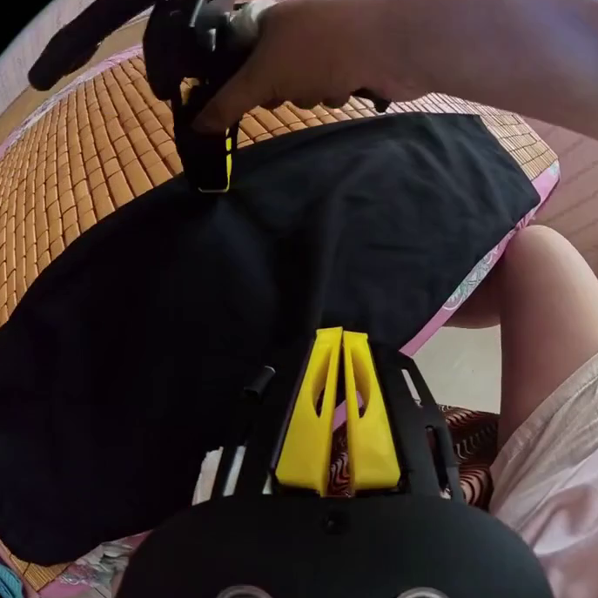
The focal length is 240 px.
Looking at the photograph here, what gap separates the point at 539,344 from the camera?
0.715ft

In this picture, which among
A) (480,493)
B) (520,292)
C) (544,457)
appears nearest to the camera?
(544,457)

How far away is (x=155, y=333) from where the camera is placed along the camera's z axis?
0.204 m

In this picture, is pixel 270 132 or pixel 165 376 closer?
pixel 165 376

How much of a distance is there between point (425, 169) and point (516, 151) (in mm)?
441

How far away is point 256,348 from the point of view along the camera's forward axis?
20.5 cm

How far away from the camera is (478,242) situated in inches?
11.20

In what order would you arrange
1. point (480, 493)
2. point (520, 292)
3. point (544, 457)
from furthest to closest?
1. point (520, 292)
2. point (480, 493)
3. point (544, 457)

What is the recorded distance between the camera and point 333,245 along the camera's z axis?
243 mm

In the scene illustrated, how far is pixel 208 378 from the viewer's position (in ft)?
0.648

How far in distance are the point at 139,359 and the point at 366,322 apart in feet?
0.698

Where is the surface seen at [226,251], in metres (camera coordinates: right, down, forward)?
(-0.069, -0.045, 0.229)

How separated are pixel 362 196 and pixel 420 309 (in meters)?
0.145

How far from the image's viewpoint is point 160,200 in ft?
0.807

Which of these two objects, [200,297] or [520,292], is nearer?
[200,297]

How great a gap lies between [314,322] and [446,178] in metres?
0.308

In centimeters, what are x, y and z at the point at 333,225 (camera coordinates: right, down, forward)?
(3.4, -7.7, 25.0)

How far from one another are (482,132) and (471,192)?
262 mm

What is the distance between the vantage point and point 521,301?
0.275 meters

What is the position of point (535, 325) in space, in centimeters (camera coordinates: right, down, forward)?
(32.4, 2.7, 23.4)

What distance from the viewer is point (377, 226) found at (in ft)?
0.847

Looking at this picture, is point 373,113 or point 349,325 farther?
point 373,113

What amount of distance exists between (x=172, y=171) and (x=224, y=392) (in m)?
0.272
